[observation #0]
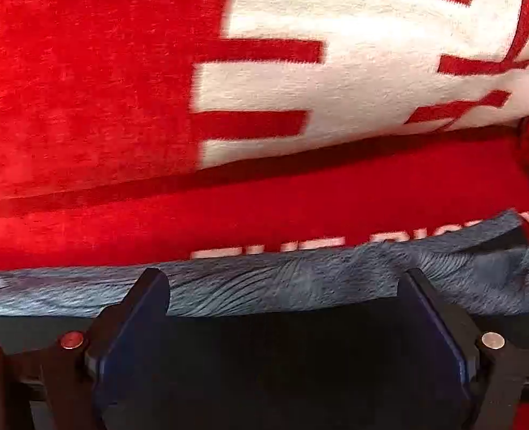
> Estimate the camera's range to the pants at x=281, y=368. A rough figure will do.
In camera coordinates, the pants at x=281, y=368 has a depth of 18 cm.
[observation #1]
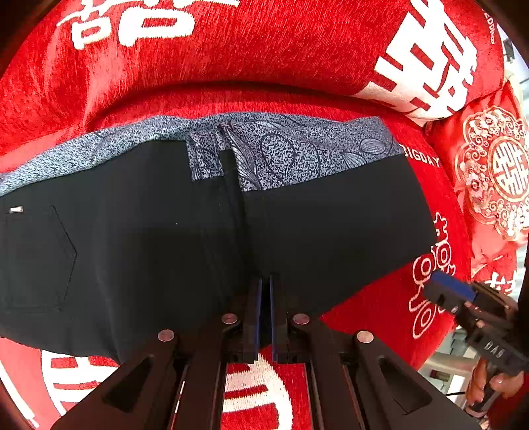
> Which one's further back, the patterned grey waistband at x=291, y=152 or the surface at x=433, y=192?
In terms of distance to the camera, between the patterned grey waistband at x=291, y=152 and the surface at x=433, y=192 the larger belongs to the surface at x=433, y=192.
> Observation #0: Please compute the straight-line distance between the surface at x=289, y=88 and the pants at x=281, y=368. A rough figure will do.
The pants at x=281, y=368 lies at a distance from the surface at x=289, y=88 of about 15 cm.
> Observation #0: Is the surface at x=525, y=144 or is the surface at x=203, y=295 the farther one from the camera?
Between the surface at x=525, y=144 and the surface at x=203, y=295, the greater distance from the camera belongs to the surface at x=525, y=144.
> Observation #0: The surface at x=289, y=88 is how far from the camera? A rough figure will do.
The surface at x=289, y=88 is at a depth of 15 cm.
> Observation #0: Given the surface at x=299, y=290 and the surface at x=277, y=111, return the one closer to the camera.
Looking at the surface at x=299, y=290 and the surface at x=277, y=111, what sits nearer the lens is the surface at x=277, y=111.
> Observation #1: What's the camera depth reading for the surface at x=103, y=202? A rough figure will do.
The estimated depth of the surface at x=103, y=202 from the camera is 12 cm.
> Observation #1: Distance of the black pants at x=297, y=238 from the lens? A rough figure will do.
Relative to the camera, the black pants at x=297, y=238 sits at a depth of 14 cm.
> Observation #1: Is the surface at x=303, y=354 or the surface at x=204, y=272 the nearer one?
The surface at x=303, y=354 and the surface at x=204, y=272 differ in depth, and the closer of them is the surface at x=303, y=354.
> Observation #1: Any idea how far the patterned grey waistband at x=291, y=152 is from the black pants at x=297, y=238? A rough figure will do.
Measured point to point, the patterned grey waistband at x=291, y=152 and the black pants at x=297, y=238 are 7 cm apart.
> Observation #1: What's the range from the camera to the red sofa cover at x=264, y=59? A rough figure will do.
Looking through the camera, the red sofa cover at x=264, y=59 is about 15 cm away.
